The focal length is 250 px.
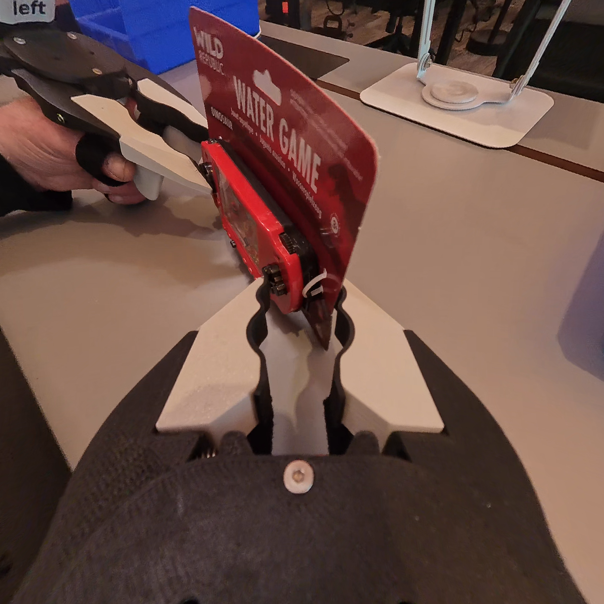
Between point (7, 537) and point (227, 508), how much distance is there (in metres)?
0.185

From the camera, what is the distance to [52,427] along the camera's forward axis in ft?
0.582

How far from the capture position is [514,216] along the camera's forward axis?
25.0cm

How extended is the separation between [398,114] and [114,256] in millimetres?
397

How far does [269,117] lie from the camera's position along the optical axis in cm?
12.7

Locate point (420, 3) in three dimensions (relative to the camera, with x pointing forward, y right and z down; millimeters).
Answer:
(1356, 635, -1598)

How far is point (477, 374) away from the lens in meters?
0.179

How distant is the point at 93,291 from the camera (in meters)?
0.233

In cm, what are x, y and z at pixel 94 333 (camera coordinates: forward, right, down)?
(21.2, -17.3, 2.6)

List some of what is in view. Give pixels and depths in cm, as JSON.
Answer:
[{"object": "toy", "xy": [258, 228], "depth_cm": 15.0}]

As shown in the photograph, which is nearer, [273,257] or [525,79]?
[273,257]

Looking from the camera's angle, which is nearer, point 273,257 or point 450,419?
point 450,419

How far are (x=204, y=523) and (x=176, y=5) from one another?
2.243 ft

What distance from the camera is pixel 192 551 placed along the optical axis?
0.133 ft

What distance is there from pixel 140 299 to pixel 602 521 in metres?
0.343

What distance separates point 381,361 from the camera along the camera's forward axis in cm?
8.1

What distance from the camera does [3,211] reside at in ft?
0.836
